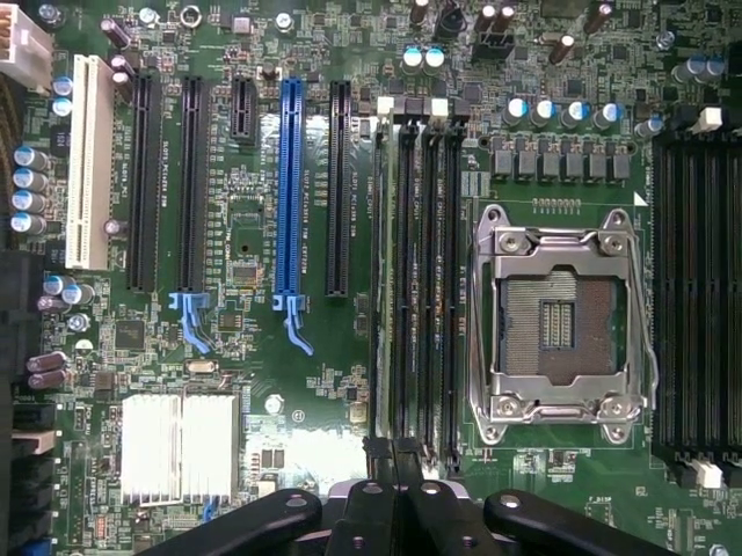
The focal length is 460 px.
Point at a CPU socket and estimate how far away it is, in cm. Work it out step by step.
Location: (560, 348)
Edge pixels: (562, 229), (562, 423)
Size in the image = 423 - 229 = 194 px
Actual size: about 8.3 cm
Distance from the camera = focal length * actual size / size in the image = 460 * 8.3 / 194 = 19.7 cm
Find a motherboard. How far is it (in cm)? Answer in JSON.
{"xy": [310, 226], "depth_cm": 19.7}
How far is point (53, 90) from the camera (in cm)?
19.4
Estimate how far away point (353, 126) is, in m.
0.199
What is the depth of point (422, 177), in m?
0.198
